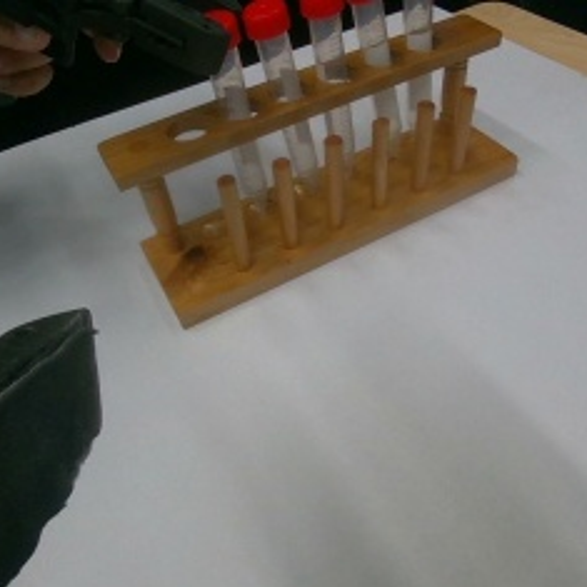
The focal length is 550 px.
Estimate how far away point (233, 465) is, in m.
0.24
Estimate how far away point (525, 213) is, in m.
0.34
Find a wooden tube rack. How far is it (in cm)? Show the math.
Position in the image: (223, 256)
Endpoints: (159, 228), (471, 88)
Size in the image = √((471 − 159)² + (228 − 88)²) = 342 px
Physical size ≈ 19.4 cm
Distance = focal length × physical size ÷ size in the image = 550 × 19.4 ÷ 342 = 31.2 cm
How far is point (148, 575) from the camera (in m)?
0.22
